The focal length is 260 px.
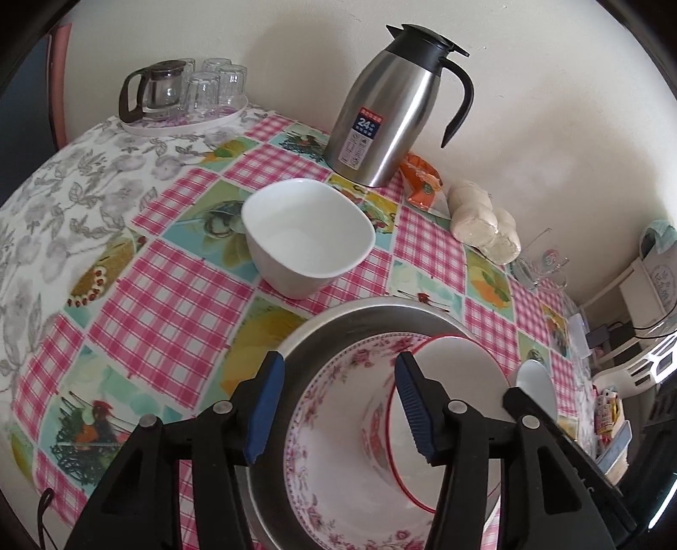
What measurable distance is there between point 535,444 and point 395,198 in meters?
0.408

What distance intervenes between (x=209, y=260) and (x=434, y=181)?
0.376m

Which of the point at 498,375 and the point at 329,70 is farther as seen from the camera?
the point at 329,70

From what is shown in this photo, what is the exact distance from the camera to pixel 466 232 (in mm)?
391

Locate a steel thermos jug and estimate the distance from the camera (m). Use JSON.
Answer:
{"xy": [389, 109], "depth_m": 0.302}

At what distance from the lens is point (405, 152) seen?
14.72 inches

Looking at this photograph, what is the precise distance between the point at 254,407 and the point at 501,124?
581 mm

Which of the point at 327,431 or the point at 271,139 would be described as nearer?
the point at 327,431

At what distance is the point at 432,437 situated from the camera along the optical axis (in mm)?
63

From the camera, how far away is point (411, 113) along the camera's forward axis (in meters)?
0.308

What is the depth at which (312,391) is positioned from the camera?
0.479 feet

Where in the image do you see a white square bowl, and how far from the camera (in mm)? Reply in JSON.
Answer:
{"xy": [308, 237], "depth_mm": 287}

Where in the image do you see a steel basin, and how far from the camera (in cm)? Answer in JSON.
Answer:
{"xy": [381, 309], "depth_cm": 19.2}

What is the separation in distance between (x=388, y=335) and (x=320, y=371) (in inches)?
2.28

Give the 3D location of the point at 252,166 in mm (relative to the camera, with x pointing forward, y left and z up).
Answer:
(330, 120, 153)

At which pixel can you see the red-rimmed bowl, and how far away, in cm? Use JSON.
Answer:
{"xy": [457, 369], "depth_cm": 15.7}

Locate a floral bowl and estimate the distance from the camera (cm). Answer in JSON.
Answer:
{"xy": [338, 381], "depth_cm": 16.7}

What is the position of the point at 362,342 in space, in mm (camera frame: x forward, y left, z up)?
(172, -16, -45)

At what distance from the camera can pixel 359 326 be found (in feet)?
0.588

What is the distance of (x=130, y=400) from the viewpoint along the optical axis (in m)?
0.135

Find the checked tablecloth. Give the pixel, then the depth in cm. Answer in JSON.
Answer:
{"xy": [168, 305], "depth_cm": 19.3}

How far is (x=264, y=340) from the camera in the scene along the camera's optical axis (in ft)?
0.689

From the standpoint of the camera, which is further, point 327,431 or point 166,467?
point 327,431
